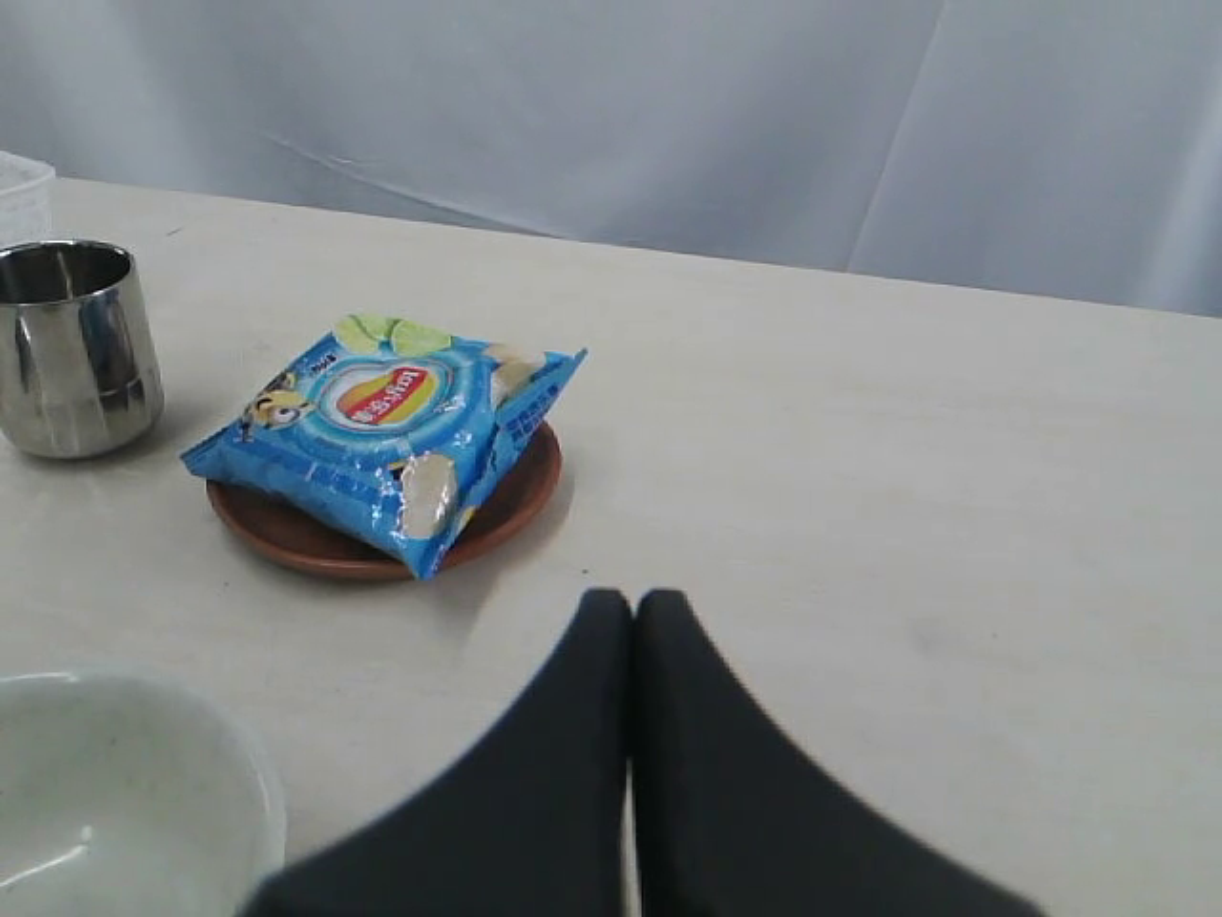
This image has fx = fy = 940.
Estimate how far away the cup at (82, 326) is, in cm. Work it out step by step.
Real span ~ 10.5 cm
Endpoints: (82, 239), (82, 459)
Apparent span = 459 - 239 = 220 px
Distance from the camera = focal length * real span / apparent span = 940 * 10.5 / 220 = 44.9 cm
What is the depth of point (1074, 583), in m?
0.422
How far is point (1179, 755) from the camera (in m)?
0.347
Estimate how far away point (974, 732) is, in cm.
34.6
